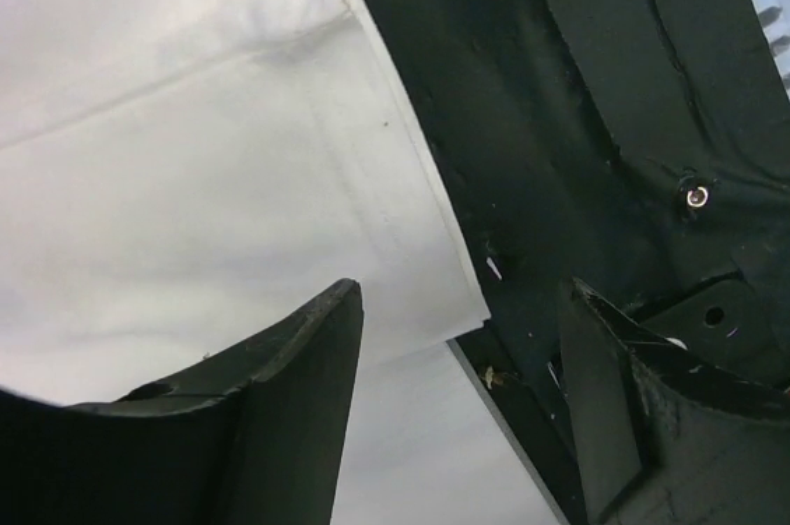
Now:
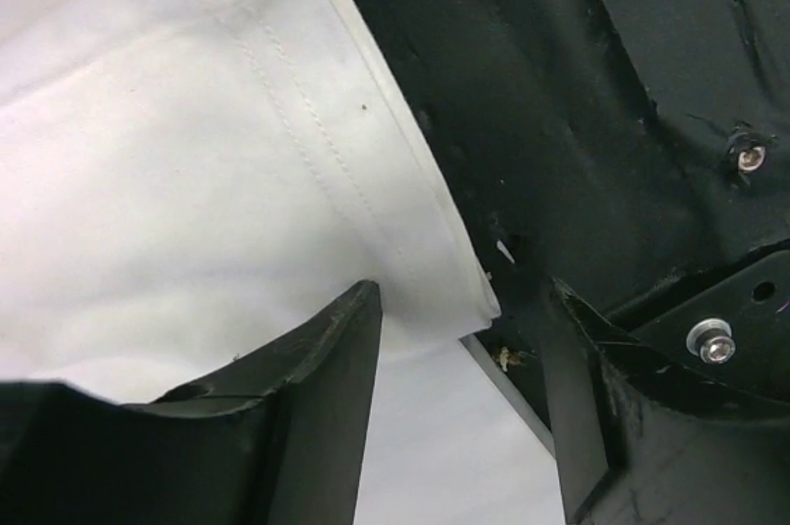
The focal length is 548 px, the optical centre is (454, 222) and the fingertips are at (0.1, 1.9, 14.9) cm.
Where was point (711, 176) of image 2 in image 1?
[665, 211]
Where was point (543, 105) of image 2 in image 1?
[529, 144]
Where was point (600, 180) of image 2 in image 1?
[575, 211]
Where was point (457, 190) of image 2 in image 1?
[458, 209]
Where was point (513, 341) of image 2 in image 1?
[498, 361]
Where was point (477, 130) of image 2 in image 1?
[476, 161]
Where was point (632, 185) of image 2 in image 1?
[601, 216]
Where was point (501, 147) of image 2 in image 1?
[494, 176]
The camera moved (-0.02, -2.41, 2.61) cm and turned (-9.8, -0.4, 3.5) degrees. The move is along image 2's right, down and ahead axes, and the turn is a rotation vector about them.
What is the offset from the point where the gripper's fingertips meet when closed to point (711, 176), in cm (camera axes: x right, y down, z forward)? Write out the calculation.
In image 1: (665, 211)
Lens distortion: small
With the camera's turn undone = (665, 211) rotated by (9.8, 0.4, -3.5) degrees = (670, 102)
Disparity in y = 102 - 176 = -74 px
Pixels from centre = 102 - 222 = -120 px
Depth = (focal length × move down - pixels from centre × move ahead) / disparity = (548 × (-2.41) - (-120) × 2.61) / (-74) = (-1320.68 - (-313.2)) / (-74) = -1007.48 / (-74) = 13.6 cm
Right of the camera = (x - centre x) × depth / focal length = (711 - 454) × 13.6 / 548 = 6.4 cm
Down from the camera = (y - centre y) × depth / focal length = (176 - 222) × 13.6 / 548 = -1.1 cm
Offset = (right, down, depth) - fingertips = (6.4, -1.1, 13.6) - (0.1, 1.9, 14.9) = (6.3, -3.0, -1.3) cm
Between the fingers? no
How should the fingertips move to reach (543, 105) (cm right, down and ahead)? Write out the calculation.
In image 1: (529, 144)
Lens distortion: small
With the camera's turn undone = (529, 144) rotated by (9.8, 0.4, -3.5) degrees = (528, 40)
Disparity in y = 40 - 105 = -65 px
Pixels from centre = 40 - 222 = -182 px
Depth = (focal length × move down - pixels from centre × move ahead) / disparity = (548 × (-2.41) - (-182) × 2.61) / (-65) = (-1320.68 - (-475.02)) / (-65) = -845.66 / (-65) = 13.0 cm
Right of the camera = (x - centre x) × depth / focal length = (543 - 454) × 13.0 / 548 = 2.1 cm
Down from the camera = (y - centre y) × depth / focal length = (105 - 222) × 13.0 / 548 = -2.8 cm
Offset = (right, down, depth) - fingertips = (2.1, -2.8, 13.0) - (0.1, 1.9, 14.9) = (2.0, -4.7, -1.9) cm
Between the fingers? no
